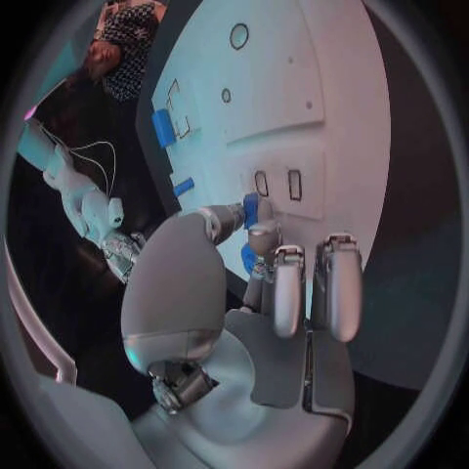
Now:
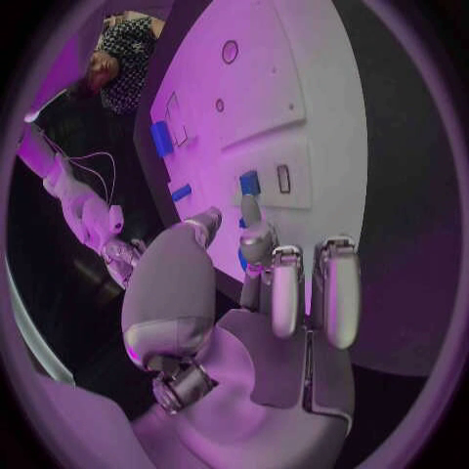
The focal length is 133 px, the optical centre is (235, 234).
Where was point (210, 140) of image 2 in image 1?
[215, 133]
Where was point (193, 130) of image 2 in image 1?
[197, 121]
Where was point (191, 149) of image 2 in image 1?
[194, 142]
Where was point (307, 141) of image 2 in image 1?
[324, 145]
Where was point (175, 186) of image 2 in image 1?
[177, 179]
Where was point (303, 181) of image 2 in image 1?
[316, 189]
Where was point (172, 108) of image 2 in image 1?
[174, 97]
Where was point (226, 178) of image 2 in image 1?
[231, 175]
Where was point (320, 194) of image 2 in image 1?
[334, 205]
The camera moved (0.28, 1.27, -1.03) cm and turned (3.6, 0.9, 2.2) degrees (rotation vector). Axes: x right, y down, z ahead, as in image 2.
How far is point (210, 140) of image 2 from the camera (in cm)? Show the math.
In image 1: (215, 133)
Lens distortion: too large to triangulate
Depth by eye ≈ 16.2 cm
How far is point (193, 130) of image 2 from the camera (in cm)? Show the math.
In image 1: (197, 121)
Lens distortion: too large to triangulate
Depth by eye ≈ 16.9 cm
